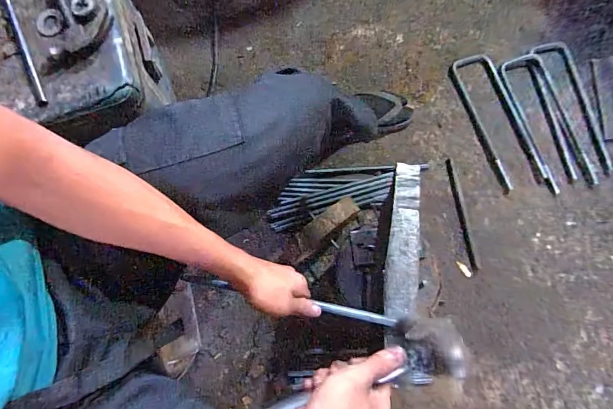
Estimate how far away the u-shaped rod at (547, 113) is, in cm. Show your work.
Opposite edges: (514, 59), (570, 183)
Actual span ≈ 34.8 cm
Apparent span = √((570 - 514)² + (183 - 59)²) = 136 px
Focal length ≈ 360 px
Depth = focal length · actual span / apparent span = 360 · 34.8 / 136 = 92.1 cm
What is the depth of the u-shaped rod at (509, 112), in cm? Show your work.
Opposite edges: (473, 55), (538, 182)
Actual span ≈ 36.3 cm
Apparent span = √((538 - 473)² + (182 - 55)²) = 143 px
Depth = focal length · actual span / apparent span = 360 · 36.3 / 143 = 91.4 cm
